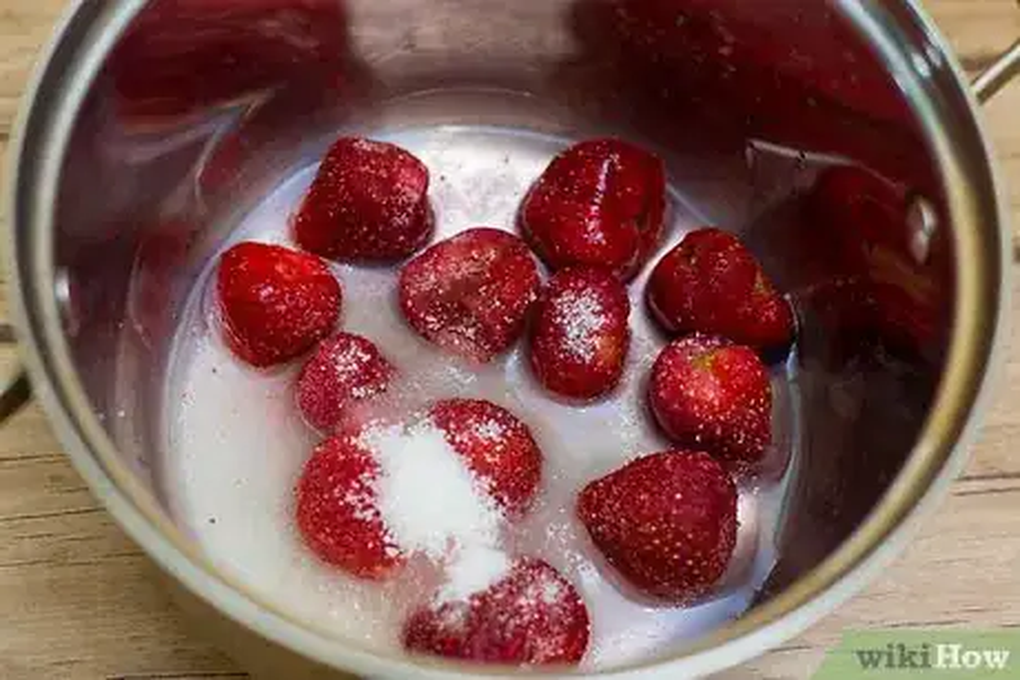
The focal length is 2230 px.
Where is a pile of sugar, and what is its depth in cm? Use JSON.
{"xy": [437, 506], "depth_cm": 53.3}
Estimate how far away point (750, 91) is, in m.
0.595
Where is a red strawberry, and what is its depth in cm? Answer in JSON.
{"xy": [506, 621], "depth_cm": 50.1}
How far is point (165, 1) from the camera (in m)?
0.535
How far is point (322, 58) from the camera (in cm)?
60.3
